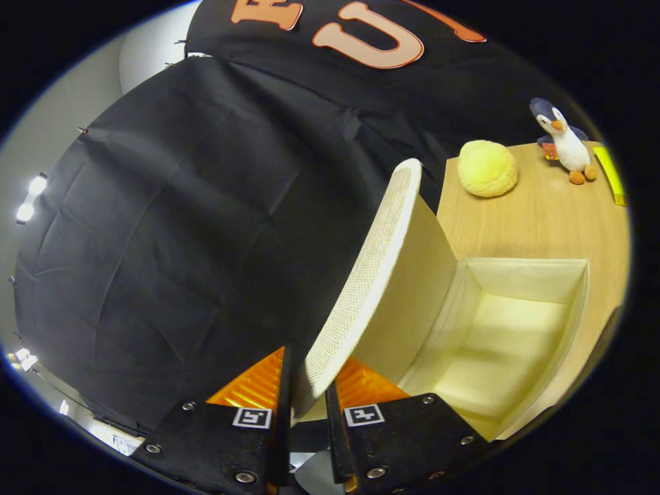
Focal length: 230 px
**Now find how far pixel [281, 313] is from the small square black-and-white marker tag at [253, 418].**
78.5 centimeters.

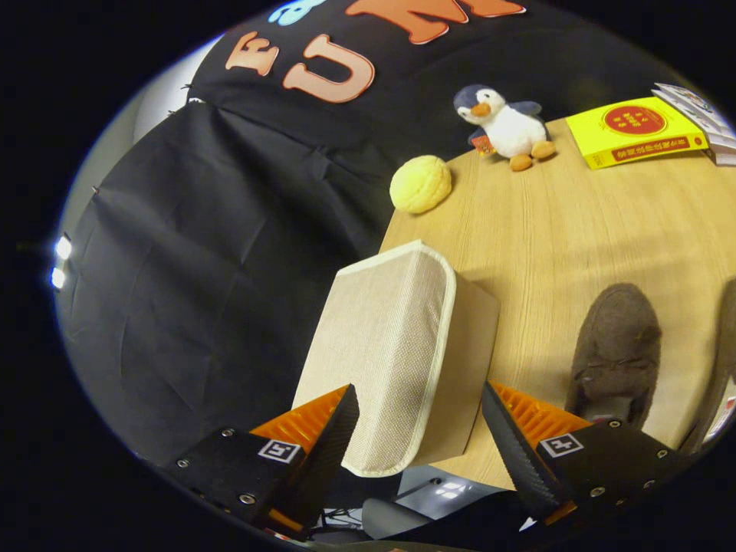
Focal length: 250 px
**Now find how far the table at [608, 222] is from pixel [508, 317].**
24.4 centimeters.

